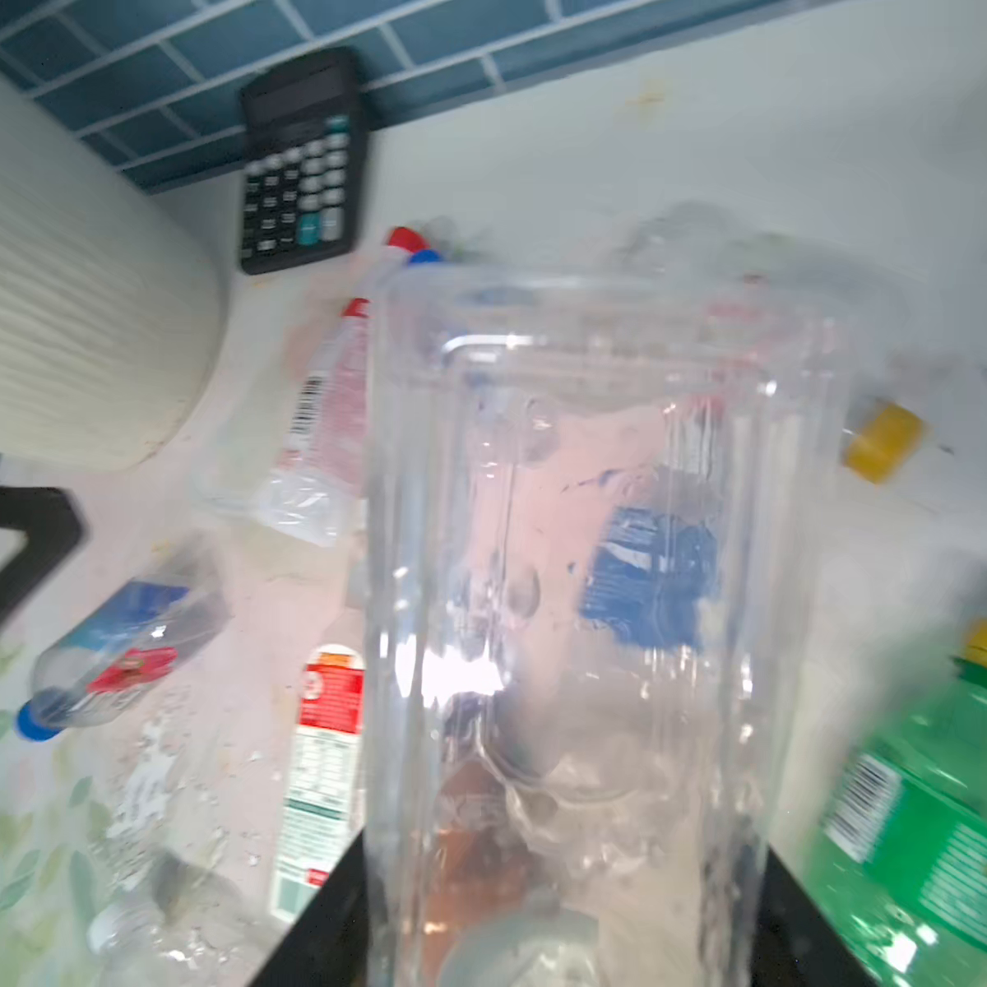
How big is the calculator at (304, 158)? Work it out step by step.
Physical size: about 15.4 cm
Opposite edges: (303, 263), (305, 55)
Apparent size = sqrt((305 - 303)^2 + (263 - 55)^2) = 208 px
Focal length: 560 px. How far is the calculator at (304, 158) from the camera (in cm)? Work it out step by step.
Depth = focal length * physical size / apparent size = 560 * 15.4 / 208 = 41.5 cm
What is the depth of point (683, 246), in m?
0.33
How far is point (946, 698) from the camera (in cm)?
20.3
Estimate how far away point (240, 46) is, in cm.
44.0
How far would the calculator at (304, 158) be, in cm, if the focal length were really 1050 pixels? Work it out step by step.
Depth = focal length * physical size / apparent size = 1050 * 15.4 / 208 = 77.7 cm
